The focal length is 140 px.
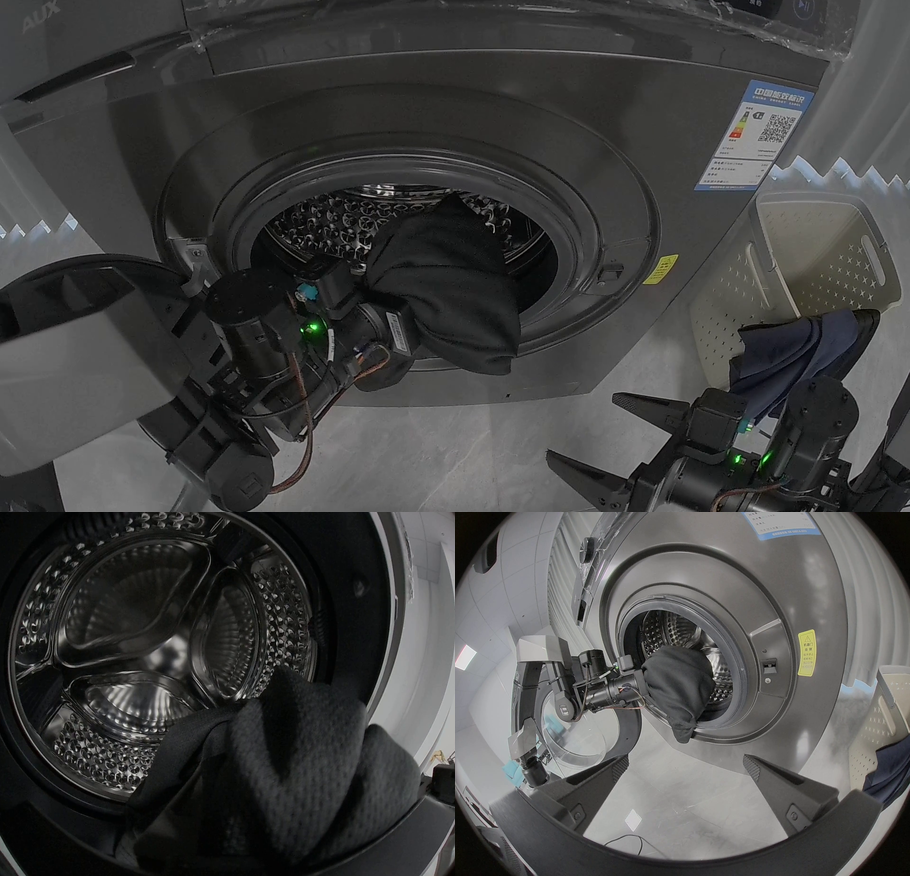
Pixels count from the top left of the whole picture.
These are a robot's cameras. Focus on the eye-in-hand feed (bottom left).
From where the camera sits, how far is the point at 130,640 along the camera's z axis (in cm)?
24.5

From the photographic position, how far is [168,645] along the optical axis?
0.922 ft

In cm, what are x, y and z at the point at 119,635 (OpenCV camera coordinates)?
(-21.8, -11.6, 23.3)

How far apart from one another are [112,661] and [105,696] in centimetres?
8.6

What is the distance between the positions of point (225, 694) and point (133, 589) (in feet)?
1.15

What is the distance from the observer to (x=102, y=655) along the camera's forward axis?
23.0 centimetres

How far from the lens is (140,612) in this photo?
0.780 feet

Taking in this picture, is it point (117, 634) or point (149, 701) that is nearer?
point (117, 634)

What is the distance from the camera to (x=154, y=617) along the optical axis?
25.0cm

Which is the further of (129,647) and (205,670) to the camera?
(205,670)

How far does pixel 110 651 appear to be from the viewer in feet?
0.77

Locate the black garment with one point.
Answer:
(301, 765)

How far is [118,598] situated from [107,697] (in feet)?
0.72

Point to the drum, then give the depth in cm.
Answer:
(123, 642), 24.0 cm

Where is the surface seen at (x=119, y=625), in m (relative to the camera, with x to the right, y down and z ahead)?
(-0.217, -0.137, 0.229)

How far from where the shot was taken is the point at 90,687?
0.24 metres

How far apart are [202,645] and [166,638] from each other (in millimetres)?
81

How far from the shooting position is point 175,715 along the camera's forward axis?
0.36 meters
